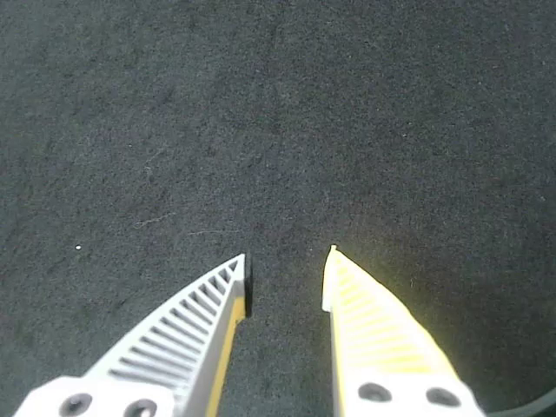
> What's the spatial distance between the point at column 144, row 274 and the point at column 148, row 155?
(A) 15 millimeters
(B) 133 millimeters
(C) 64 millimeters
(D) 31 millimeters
C
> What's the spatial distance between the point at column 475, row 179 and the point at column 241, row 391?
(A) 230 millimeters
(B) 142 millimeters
B
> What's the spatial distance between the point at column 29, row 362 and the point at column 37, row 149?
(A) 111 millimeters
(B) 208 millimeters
A
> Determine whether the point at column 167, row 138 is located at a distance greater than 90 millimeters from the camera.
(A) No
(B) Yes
B
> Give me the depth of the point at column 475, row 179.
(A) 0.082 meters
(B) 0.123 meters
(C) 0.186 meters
C
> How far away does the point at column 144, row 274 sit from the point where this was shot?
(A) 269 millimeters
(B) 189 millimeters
B
